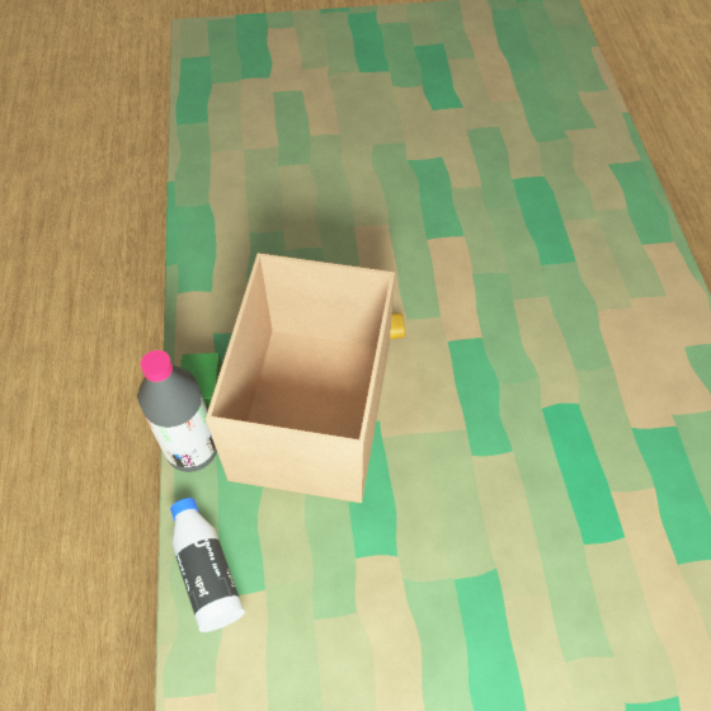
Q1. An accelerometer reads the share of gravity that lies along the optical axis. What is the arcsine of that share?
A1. 58°

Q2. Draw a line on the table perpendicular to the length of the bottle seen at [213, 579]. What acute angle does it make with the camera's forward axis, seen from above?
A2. 66°

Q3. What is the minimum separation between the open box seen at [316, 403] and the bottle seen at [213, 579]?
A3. 4.8 cm

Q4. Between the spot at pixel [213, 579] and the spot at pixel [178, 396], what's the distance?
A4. 20.1 cm

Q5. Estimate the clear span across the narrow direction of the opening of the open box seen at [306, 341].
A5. 15.7 cm

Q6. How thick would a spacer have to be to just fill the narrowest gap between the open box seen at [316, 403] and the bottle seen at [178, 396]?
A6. 2.3 cm

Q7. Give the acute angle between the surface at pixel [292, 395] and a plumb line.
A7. 90°

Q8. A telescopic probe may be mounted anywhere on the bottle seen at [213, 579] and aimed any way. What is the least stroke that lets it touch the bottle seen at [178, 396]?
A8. 4.8 cm

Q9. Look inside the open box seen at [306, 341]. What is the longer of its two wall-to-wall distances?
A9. 21.7 cm

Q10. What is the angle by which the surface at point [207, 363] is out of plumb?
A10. 90°

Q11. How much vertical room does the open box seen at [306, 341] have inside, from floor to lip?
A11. 16.1 cm

